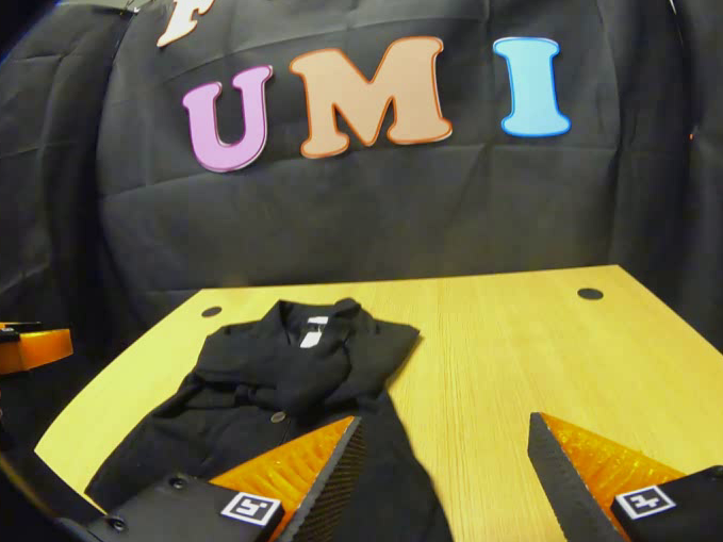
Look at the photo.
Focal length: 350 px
**distance the wooden table seen at [572, 380] and the point at [470, 499]
[cm] Digits only.**
22.8

**Camera distance of the point at [342, 108], in cm? Digits only.**
76.5

**Estimate the distance between the camera and the point at [454, 428]. [cm] Digits only.**
34.2

**Is the point at [381, 109] farther from the camera than the wooden table seen at [572, 380]? (Y/N)**
Y

**Can you tell me which is farther away, the point at [635, 394] or the point at [470, 499]?**
point at [635, 394]

**Measure the point at [654, 226] to the point at [381, 109], straight line. [cm] Digits only.**
78.5

**Along the viewing direction, how far away is the point at [596, 211], in cm? Digits only.**
71.4

